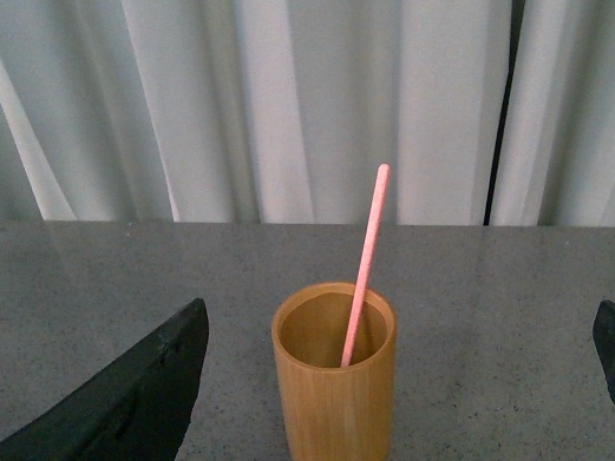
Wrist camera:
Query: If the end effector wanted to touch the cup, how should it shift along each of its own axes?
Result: Left: 0.8 in, down: 7.1 in, forward: 4.4 in
